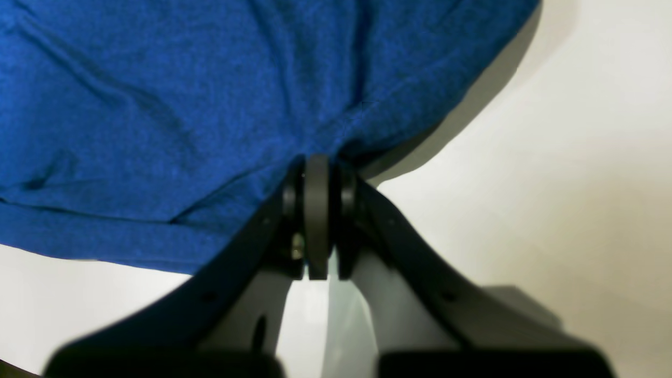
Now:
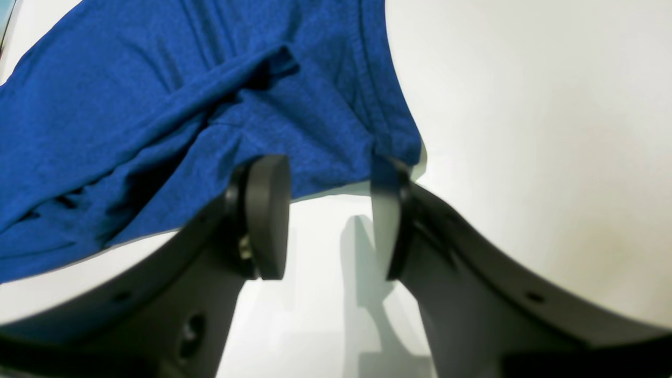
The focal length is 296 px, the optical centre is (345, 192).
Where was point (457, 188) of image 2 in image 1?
[610, 55]
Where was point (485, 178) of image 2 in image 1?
[651, 41]
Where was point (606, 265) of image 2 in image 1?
out of view
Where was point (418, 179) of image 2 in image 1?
[554, 45]
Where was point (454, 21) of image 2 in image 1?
out of view
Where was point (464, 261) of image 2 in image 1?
on the gripper
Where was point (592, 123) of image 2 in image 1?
out of view
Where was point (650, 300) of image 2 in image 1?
out of view
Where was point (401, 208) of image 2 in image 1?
on the gripper
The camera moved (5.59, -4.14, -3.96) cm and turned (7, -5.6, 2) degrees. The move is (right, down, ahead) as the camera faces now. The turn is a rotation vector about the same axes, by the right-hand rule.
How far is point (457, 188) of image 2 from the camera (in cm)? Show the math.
Match in image 1: (610, 55)
Lens distortion: small
Corrected for the turn = (610, 55) rotated by (-7, 5.6, -2) degrees = (646, 76)
Shift in x = 646 − 457 = 189 px
Pixels from centre = 646 − 345 = 301 px
Depth = (focal length × move right − pixels from centre × move ahead) ÷ shift = (296 × 5.59 − 301 × (-3.96)) ÷ 189 = (1654.64 − (-1191.96)) ÷ 189 = 2846.6 ÷ 189 = 15.1 cm
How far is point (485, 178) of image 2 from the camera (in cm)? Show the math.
Match in image 1: (651, 41)
Lens distortion: too large to triangulate
Estimated depth ≈ 14.3 cm
